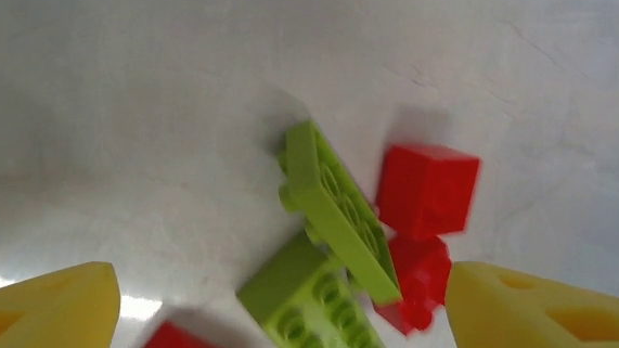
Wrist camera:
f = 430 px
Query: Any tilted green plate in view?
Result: Yes.
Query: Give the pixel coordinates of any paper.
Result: No paper visible.
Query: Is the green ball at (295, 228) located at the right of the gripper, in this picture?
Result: Not found.
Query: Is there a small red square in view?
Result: Yes.
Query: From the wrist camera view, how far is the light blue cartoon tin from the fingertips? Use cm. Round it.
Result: Not in this picture.
